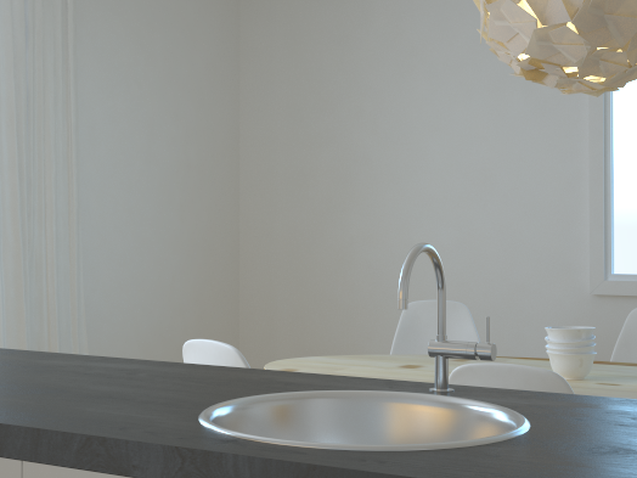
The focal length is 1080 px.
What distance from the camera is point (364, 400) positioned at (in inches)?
60.2

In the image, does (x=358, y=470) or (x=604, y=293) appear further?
(x=604, y=293)

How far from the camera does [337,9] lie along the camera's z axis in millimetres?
5538

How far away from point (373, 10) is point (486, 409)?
167 inches

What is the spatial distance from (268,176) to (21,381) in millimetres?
4146

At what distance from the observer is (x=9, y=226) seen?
4147 mm

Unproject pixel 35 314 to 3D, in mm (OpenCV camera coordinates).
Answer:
(-1147, 306, 4317)

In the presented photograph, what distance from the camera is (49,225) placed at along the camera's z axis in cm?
437

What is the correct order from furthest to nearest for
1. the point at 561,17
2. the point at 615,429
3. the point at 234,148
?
the point at 234,148 → the point at 561,17 → the point at 615,429

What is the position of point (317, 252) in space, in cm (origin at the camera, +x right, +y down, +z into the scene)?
(0, 7, 560)

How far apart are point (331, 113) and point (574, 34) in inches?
105

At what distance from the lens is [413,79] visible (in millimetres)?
5340

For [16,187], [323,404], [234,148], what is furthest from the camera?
[234,148]

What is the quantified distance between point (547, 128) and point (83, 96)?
212 centimetres

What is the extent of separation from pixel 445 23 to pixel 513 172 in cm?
81

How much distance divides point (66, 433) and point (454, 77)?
4245mm

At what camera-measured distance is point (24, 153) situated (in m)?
4.22

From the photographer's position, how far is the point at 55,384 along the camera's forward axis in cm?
160

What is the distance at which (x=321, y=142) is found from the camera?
5.58 metres

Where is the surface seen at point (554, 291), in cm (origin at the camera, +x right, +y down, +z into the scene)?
(108, 24, 502)

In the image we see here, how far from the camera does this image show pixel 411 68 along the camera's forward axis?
5.34 meters

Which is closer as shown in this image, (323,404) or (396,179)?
(323,404)

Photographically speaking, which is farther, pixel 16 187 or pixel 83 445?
pixel 16 187
